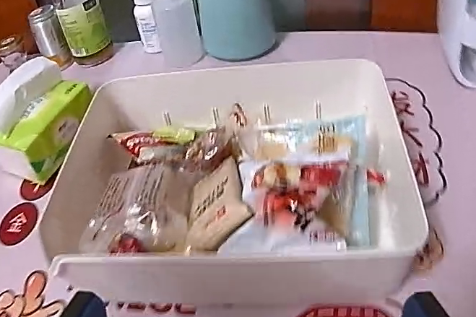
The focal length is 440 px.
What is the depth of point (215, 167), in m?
0.437
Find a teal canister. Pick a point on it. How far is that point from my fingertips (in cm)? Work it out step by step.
Where the fingertips would meet: at (256, 297), depth ~ 12.9 cm
Teal canister: at (238, 29), depth ~ 59.5 cm
Forward = object depth - fingertip depth = 59.5 - 12.9 = 46.6 cm
Right of the fingertips ~ -2.2 cm
Down from the fingertips ~ -24.2 cm
Straight-line distance = sqrt(forward**2 + right**2 + down**2) = sqrt(46.6**2 + (-2.2)**2 + (-24.2)**2) = 52.6 cm
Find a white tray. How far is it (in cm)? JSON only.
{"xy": [346, 88], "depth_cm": 47.2}
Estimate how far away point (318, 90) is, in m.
0.477
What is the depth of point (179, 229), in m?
0.372
